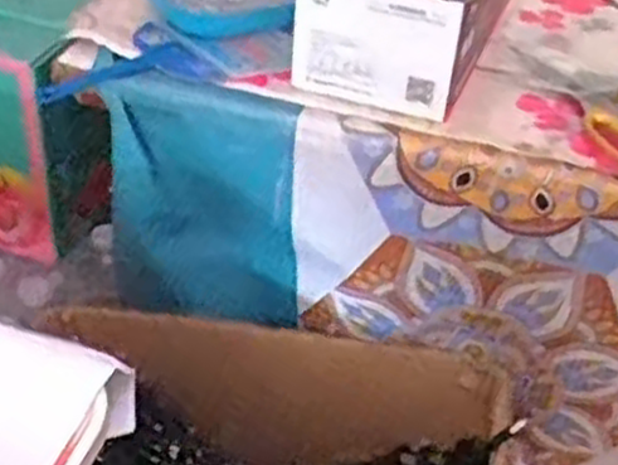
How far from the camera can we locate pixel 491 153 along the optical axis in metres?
0.681

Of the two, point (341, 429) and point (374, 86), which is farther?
point (341, 429)

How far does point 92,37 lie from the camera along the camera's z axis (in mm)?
747

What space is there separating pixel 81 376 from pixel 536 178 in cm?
34.7

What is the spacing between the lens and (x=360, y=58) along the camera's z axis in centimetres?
69.8

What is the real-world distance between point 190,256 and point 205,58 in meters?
0.189

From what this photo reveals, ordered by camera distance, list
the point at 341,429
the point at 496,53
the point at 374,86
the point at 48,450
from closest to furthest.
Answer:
1. the point at 48,450
2. the point at 374,86
3. the point at 496,53
4. the point at 341,429

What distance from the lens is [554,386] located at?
79.7cm

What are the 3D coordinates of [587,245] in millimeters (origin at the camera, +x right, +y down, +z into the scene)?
(202, 9, 697)

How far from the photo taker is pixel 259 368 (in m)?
0.847

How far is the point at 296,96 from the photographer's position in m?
0.723

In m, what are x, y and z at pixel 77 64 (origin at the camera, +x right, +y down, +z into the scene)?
(-0.178, -0.128, 0.740)

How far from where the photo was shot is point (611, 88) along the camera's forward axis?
752 millimetres

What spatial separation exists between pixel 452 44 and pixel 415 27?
0.092 feet

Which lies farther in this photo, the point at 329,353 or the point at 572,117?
the point at 329,353

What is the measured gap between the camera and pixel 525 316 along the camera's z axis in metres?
0.758

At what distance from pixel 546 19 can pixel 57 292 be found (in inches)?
22.35

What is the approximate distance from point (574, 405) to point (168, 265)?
37.5cm

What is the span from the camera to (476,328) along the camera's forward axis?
2.557 ft

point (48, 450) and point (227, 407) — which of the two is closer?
point (48, 450)

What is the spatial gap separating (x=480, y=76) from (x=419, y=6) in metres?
0.115

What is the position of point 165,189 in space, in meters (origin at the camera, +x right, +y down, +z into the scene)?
(-0.120, -0.035, 0.799)

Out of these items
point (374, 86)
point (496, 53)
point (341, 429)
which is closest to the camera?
point (374, 86)
